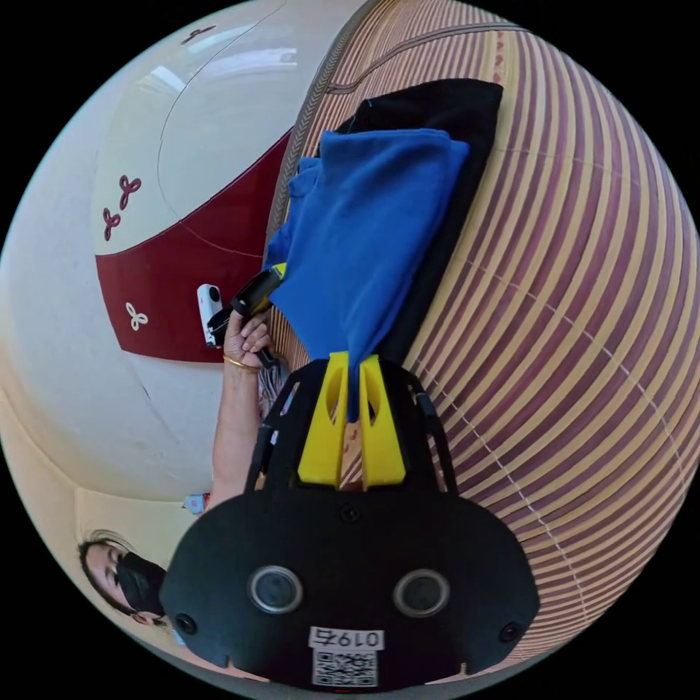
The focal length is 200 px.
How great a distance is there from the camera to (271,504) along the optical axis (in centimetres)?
4.5

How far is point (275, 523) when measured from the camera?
0.135 ft

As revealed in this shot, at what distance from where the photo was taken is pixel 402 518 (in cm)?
4.3

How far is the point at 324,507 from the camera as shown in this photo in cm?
4.6

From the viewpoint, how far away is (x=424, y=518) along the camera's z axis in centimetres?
4.3

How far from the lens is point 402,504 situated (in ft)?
0.152

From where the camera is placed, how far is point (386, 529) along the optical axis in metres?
0.041
